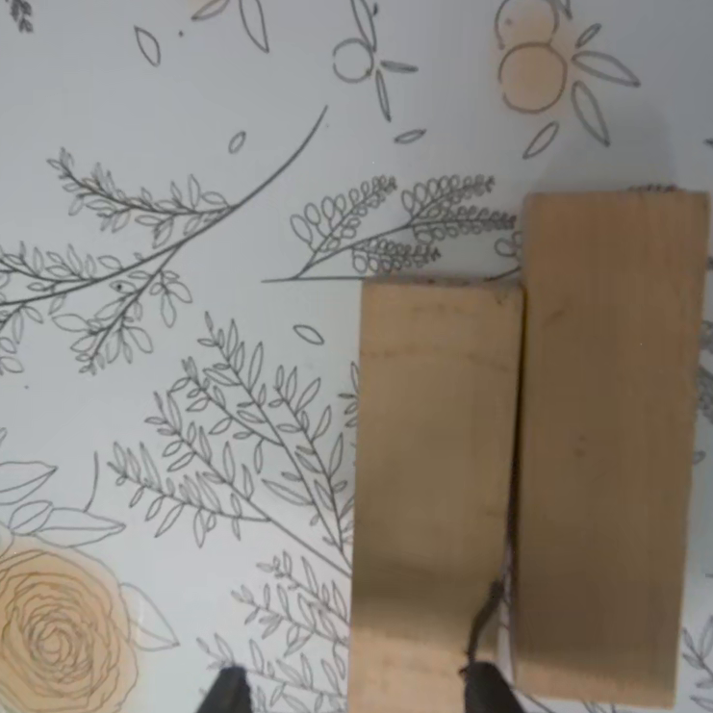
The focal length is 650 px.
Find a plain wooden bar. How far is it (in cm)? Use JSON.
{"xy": [612, 272], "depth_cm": 9.6}
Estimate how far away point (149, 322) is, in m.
0.12
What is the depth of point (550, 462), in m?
0.10
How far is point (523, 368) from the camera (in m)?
0.10
